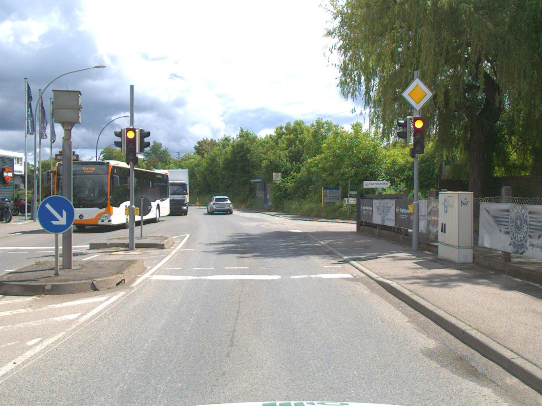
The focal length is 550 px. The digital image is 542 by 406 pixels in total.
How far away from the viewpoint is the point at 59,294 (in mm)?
8510

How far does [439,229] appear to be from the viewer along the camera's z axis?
12.8m

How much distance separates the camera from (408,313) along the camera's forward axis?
709 cm

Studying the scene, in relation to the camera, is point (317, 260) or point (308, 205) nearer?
point (317, 260)

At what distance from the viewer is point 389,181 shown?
137 ft

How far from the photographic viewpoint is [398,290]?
8.45m

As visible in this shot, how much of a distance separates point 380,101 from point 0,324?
1693cm

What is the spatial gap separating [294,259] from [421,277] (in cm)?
426

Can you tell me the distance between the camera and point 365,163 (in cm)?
4316

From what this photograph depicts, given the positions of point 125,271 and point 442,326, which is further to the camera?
point 125,271

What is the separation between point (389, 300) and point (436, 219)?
578 cm

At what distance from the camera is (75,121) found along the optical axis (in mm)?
9718

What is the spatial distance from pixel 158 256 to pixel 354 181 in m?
28.4

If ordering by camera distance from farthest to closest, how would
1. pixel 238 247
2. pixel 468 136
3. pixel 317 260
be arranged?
pixel 468 136, pixel 238 247, pixel 317 260

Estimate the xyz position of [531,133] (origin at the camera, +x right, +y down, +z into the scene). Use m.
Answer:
(10.18, -2.58, 21.22)

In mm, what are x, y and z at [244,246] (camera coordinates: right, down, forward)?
(-781, 1249, 16383)

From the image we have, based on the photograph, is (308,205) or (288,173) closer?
(308,205)

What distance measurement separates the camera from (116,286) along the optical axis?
8.92m

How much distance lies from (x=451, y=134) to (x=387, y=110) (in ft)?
13.0

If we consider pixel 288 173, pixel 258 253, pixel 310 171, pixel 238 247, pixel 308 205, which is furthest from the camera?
pixel 288 173

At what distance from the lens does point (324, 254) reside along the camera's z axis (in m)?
14.0

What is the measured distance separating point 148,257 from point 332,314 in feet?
24.5

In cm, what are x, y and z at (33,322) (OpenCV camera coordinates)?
(-282, 136, 654)
